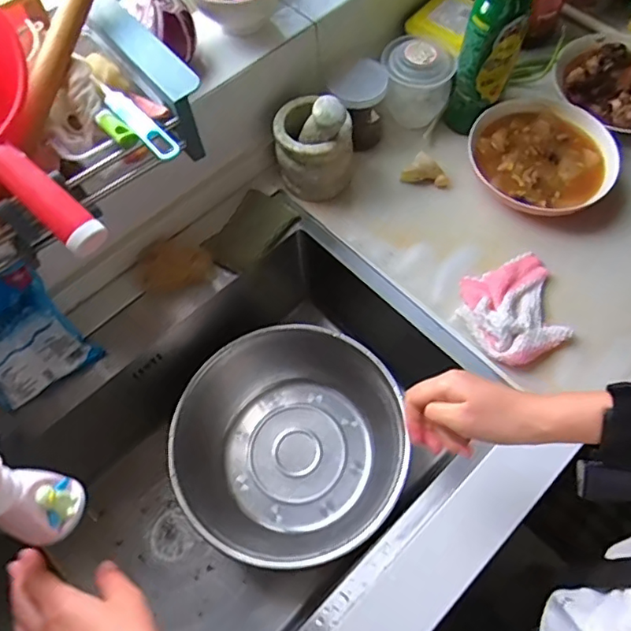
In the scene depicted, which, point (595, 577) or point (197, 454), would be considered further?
point (197, 454)

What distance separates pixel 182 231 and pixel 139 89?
0.24 meters

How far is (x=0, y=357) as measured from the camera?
65.3 centimetres

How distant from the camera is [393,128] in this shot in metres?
0.85

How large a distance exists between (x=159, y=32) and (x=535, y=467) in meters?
0.62

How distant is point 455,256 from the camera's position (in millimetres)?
763

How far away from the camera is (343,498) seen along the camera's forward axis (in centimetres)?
80.6

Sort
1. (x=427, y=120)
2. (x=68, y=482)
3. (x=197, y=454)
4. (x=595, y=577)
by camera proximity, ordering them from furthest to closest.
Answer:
(x=427, y=120), (x=197, y=454), (x=595, y=577), (x=68, y=482)

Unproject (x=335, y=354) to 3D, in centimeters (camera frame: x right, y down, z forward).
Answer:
(3.1, 5.6, 81.0)

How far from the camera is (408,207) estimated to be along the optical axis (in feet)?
2.71

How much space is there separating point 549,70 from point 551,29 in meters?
0.10

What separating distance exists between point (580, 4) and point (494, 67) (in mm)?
337

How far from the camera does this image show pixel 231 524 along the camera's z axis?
0.76 m

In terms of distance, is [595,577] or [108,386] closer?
[595,577]

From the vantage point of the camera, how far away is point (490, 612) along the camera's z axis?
69.4cm

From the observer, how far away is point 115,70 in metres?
0.58

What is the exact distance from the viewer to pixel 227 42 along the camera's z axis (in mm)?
711

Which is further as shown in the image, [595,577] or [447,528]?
[447,528]

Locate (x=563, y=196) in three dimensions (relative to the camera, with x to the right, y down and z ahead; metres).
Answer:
(0.350, -0.167, 0.760)

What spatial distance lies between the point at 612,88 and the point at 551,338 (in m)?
0.45

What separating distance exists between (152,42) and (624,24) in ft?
2.59

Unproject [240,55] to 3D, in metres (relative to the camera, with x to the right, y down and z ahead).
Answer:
(-0.098, -0.341, 0.723)

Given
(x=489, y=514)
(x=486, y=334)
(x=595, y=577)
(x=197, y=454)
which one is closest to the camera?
(x=595, y=577)
